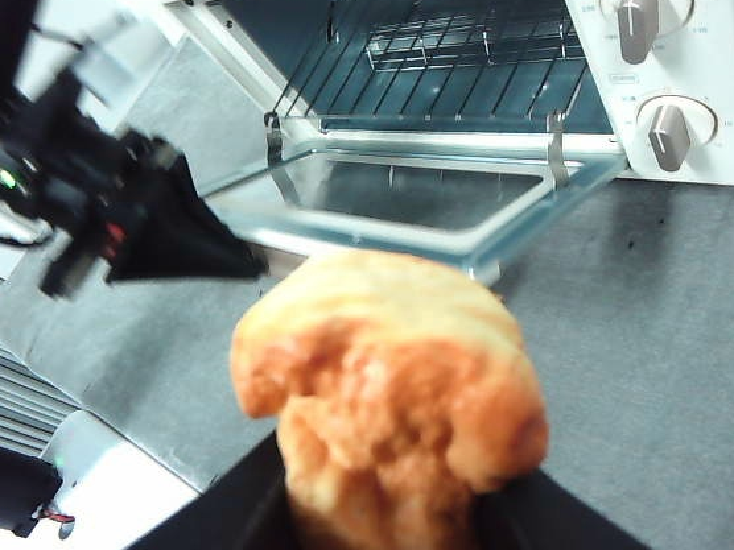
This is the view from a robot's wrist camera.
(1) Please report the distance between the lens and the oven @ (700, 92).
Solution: approximately 26.6 centimetres
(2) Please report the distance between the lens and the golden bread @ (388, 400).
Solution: approximately 7.8 centimetres
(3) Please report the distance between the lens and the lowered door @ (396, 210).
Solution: approximately 48.2 centimetres
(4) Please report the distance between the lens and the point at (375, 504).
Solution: approximately 8.0 centimetres
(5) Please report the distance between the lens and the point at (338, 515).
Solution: approximately 8.0 centimetres
